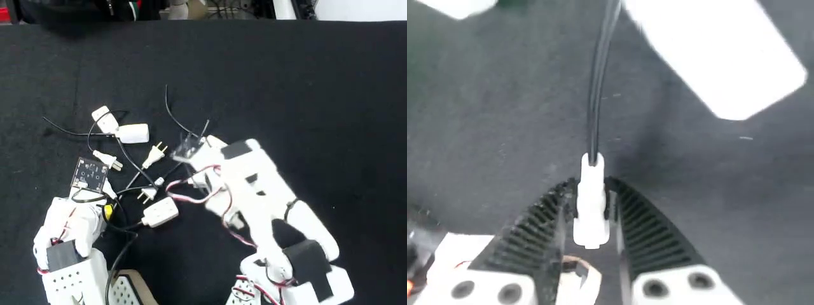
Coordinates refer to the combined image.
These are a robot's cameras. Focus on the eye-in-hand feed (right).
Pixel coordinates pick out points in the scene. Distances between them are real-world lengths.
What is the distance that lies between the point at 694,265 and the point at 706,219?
85 millimetres

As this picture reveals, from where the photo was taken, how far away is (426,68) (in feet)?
0.418

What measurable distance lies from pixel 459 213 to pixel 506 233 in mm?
113

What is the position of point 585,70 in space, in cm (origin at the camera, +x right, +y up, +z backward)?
(-0.9, 3.2, -11.8)

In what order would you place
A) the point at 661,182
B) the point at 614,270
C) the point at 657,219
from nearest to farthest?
the point at 657,219
the point at 661,182
the point at 614,270

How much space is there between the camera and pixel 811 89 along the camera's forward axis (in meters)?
0.111

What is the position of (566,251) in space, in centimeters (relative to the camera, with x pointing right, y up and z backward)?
(-2.8, -7.0, -19.7)

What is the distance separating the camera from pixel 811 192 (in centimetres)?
14.0

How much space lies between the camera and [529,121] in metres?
0.137

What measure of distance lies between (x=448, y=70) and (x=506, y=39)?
3.3 cm

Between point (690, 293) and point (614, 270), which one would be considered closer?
point (690, 293)

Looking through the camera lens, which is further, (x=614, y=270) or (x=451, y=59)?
(x=614, y=270)

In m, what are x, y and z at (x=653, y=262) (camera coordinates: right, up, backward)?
(0.013, -0.033, -0.083)

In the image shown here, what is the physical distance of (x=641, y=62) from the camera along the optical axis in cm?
11.3

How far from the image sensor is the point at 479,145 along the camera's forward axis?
0.150 metres

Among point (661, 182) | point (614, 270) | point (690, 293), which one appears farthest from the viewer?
point (614, 270)

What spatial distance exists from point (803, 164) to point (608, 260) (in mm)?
129

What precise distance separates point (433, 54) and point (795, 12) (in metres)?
0.140

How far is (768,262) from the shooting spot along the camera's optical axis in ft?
0.576

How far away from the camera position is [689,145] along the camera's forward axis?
13.3cm

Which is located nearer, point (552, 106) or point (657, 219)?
point (657, 219)

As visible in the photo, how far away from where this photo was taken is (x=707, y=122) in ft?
0.410
